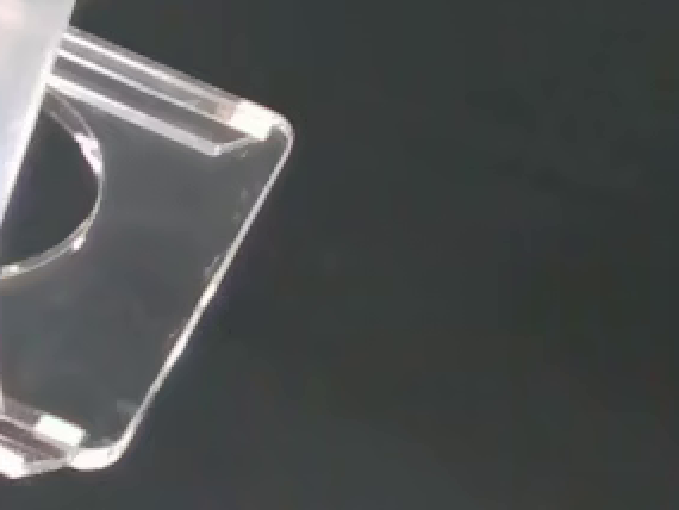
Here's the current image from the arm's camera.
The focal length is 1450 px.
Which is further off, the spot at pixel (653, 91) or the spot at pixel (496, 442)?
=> spot at pixel (653, 91)
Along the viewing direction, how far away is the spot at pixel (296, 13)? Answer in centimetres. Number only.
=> 55.6
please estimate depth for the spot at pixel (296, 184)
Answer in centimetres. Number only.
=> 48.8
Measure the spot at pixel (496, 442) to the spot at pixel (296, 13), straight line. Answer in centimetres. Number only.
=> 20.5
